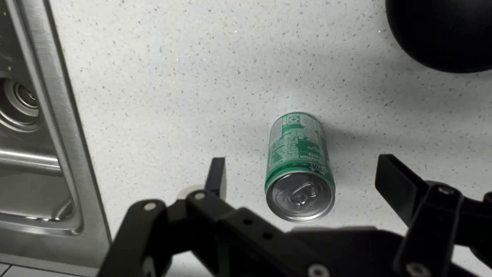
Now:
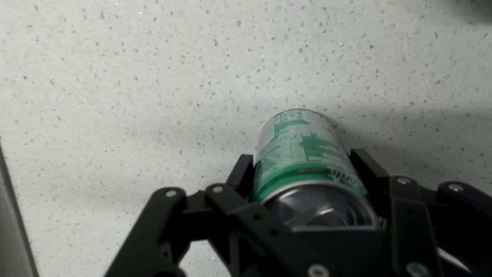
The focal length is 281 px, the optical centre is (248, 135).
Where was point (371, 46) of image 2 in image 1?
[343, 80]
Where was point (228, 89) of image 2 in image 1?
[246, 102]
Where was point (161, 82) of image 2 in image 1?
[199, 95]
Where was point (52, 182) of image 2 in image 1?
[119, 156]
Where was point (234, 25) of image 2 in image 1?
[252, 62]
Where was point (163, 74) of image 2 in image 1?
[201, 90]
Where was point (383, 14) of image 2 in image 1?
[352, 60]
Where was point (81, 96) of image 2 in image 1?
[143, 101]
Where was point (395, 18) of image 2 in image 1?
[360, 63]
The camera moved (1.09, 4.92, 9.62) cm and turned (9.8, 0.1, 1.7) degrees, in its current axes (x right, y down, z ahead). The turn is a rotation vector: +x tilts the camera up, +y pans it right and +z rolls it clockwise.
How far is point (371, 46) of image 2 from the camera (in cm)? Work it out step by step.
In image 1: (343, 80)
Lens distortion: small
Corrected for the turn = (343, 80) rotated by (-9.8, -0.1, -1.7) degrees = (340, 126)
Disparity in y = 126 − 46 = 80 px
Pixels from centre = 126 − 135 = -9 px
Depth = (focal length × move down − pixels from centre × move ahead) / disparity = (281 × 4.92 − (-9) × 9.62) / 80 = (1382.52 − (-86.58)) / 80 = 1469.1 / 80 = 18.4 cm
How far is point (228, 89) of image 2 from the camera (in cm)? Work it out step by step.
In image 1: (246, 102)
Lens distortion: small
Corrected for the turn = (246, 102) rotated by (-9.8, -0.1, -1.7) degrees = (245, 150)
Disparity in y = 150 − 89 = 61 px
Pixels from centre = 150 − 135 = 15 px
Depth = (focal length × move down − pixels from centre × move ahead) / disparity = (281 × 4.92 − 15 × 9.62) / 61 = (1382.52 − 144.3) / 61 = 1238.22 / 61 = 20.3 cm
